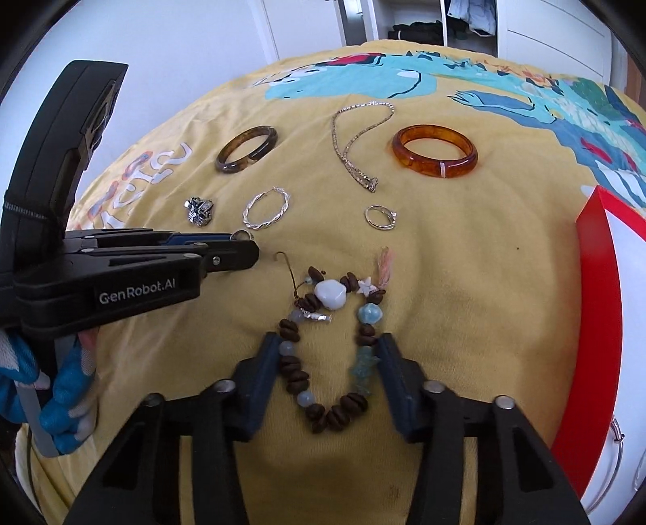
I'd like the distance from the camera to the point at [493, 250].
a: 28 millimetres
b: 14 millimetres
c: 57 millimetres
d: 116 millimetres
d
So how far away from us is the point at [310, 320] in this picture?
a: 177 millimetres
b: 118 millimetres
b
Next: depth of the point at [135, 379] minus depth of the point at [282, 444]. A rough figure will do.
21 millimetres
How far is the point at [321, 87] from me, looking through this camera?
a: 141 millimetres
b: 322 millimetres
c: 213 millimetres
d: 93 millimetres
b
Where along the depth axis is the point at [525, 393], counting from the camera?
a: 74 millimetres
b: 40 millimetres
a
